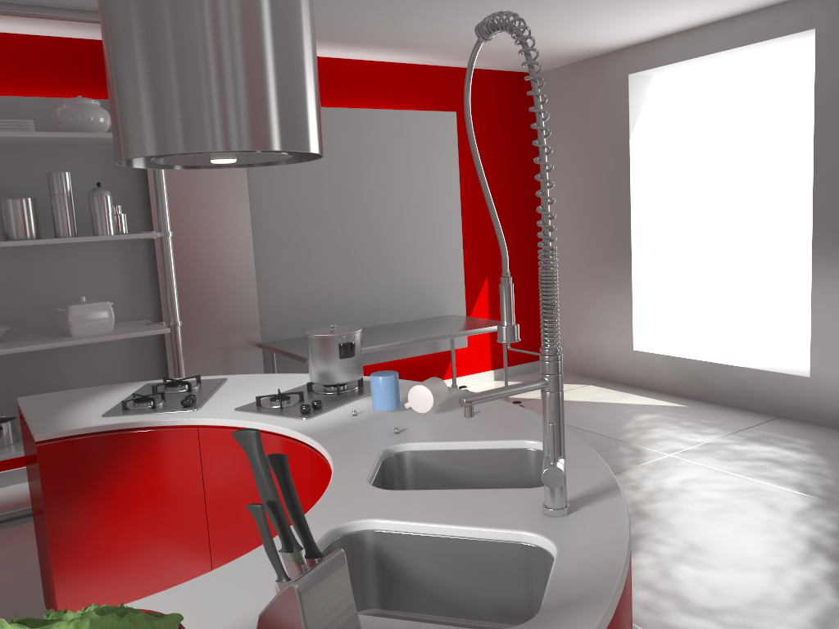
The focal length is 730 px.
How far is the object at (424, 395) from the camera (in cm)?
205.2
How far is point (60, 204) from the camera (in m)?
3.647
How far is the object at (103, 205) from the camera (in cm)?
375.8
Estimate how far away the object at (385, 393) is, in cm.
209.5
